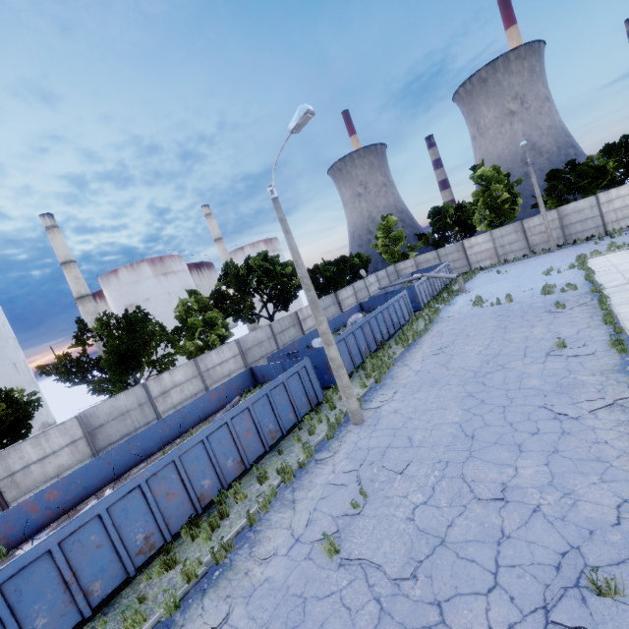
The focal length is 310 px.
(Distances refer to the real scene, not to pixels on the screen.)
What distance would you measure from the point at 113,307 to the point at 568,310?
178 ft

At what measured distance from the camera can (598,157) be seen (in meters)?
32.3

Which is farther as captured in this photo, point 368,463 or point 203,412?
point 203,412

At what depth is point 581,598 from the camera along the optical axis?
4438 mm

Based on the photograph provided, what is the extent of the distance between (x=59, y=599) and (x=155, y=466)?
2.96 metres

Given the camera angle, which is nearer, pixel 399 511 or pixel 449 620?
pixel 449 620

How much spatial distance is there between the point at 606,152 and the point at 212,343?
40742 mm

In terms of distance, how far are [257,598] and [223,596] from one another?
89 cm

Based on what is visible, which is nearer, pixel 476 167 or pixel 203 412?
pixel 203 412

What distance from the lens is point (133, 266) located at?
46.3 meters

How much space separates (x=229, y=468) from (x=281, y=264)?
1977 cm

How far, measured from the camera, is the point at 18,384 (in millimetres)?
34781

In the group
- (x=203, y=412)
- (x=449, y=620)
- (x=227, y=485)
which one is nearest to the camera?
(x=449, y=620)

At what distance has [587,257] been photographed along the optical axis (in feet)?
74.3

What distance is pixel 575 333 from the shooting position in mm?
12211

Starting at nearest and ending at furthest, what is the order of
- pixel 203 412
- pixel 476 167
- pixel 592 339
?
pixel 592 339 < pixel 203 412 < pixel 476 167

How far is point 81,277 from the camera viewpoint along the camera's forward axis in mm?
41531

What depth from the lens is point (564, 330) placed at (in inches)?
504

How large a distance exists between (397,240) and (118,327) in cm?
3428

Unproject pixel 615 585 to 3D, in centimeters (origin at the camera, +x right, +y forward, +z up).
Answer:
(407, 425, -366)

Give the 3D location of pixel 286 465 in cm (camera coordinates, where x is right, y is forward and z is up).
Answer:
(-90, 1006, -483)

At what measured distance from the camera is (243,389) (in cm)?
1647

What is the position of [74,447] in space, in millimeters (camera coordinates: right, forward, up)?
(-9825, 12859, -5445)
